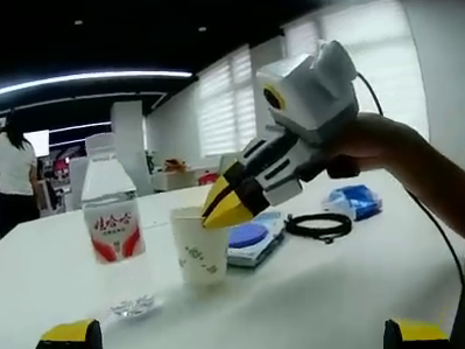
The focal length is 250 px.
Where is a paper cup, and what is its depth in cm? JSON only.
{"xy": [202, 248], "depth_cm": 25.0}
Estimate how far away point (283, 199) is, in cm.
21.3
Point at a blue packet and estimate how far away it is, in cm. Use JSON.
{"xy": [357, 200], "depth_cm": 51.0}
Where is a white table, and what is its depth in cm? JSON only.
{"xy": [275, 311], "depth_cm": 21.9}
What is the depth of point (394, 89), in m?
1.920
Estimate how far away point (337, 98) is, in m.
0.171
